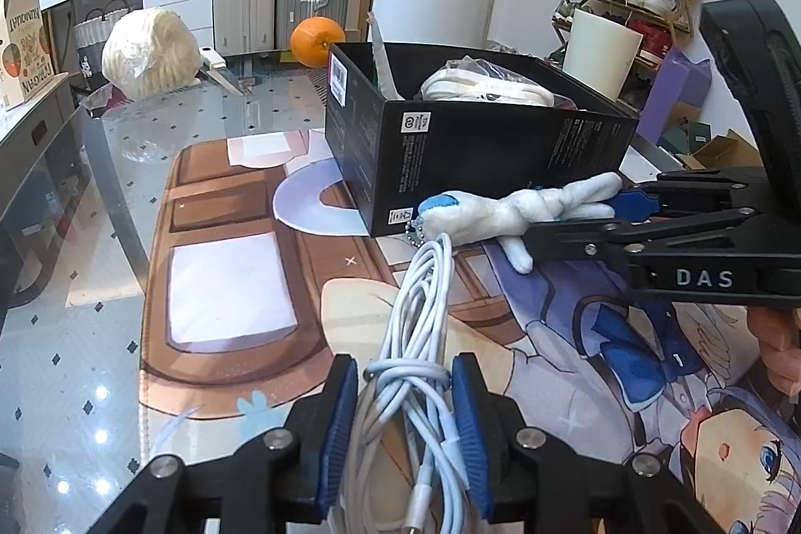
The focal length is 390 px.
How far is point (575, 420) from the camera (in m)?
0.138
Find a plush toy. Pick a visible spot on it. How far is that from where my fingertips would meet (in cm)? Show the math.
Where the fingertips would meet: pixel (405, 366), depth ≈ 13.1 cm
Plush toy: pixel (508, 216), depth ≈ 18.4 cm
Forward = object depth - fingertip depth = 18.4 - 13.1 = 5.3 cm
Right of the fingertips ≈ 5.0 cm
Down from the fingertips ≈ -5.9 cm
Straight-line distance = √(forward² + right² + down²) = √(5.3² + 5.0² + (-5.9)²) = 9.4 cm
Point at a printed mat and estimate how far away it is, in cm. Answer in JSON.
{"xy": [232, 288], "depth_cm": 16.3}
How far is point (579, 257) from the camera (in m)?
0.163
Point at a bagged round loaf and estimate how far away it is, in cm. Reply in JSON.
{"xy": [150, 52], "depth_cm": 27.6}
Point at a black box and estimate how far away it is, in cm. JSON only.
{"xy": [471, 149], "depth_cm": 17.9}
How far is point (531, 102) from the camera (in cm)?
23.9
